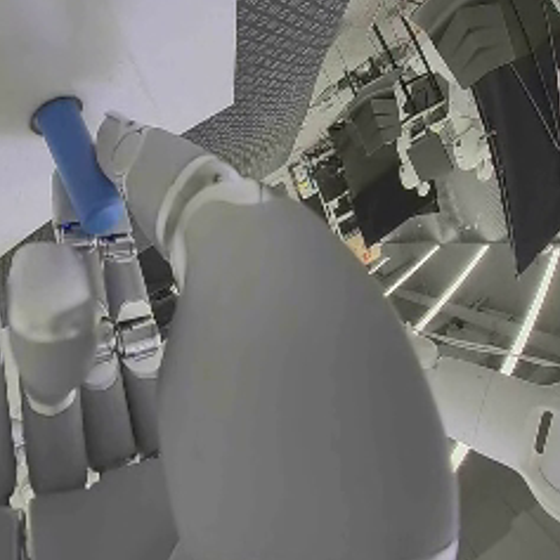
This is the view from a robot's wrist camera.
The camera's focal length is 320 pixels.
Input: Quick one: depth of point <235, 67>? Say it as you would aloud.
Output: One hundred sixty-three millimetres.
Input: Check whether the camera can see a blue peg. (yes/no)
Output: Yes.
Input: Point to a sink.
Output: Can't see any sink.
